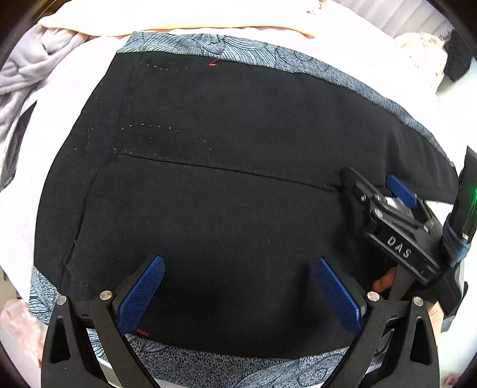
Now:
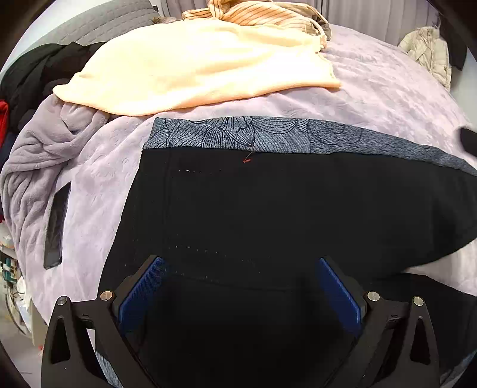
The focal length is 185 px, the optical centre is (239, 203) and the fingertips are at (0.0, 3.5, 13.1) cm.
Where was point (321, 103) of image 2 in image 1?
[294, 42]
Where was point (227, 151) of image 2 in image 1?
[195, 57]
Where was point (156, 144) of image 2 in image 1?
[129, 49]
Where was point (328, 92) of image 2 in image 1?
[303, 36]
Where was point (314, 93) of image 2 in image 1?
[289, 34]
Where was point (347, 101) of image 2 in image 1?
[320, 46]
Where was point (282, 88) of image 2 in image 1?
[259, 25]
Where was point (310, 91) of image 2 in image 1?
[285, 32]
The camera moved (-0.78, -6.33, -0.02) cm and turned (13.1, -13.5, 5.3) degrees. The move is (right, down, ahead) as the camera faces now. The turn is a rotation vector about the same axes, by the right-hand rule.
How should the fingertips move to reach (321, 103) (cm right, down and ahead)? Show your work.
Match in image 1: (294, 42)
Lens distortion: too large to triangulate
Depth by eye ≈ 21.3 cm
Right of the camera ≈ 11.5 cm
Down from the camera ≈ -14.1 cm
Offset = (right, down, depth) − fingertips = (11.5, -14.1, 21.3) − (0.0, 3.5, 13.1) = (11.5, -17.6, 8.2) cm
Between the fingers? no
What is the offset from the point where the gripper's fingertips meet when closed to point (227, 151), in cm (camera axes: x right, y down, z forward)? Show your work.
Match in image 1: (195, 57)
Lens distortion: too large to triangulate
Depth by eye ≈ 19.2 cm
Right of the camera ≈ -1.4 cm
Down from the camera ≈ -5.5 cm
Offset = (right, down, depth) − fingertips = (-1.4, -5.5, 19.2) − (0.0, 3.5, 13.1) = (-1.4, -9.0, 6.1) cm
Between the fingers? no
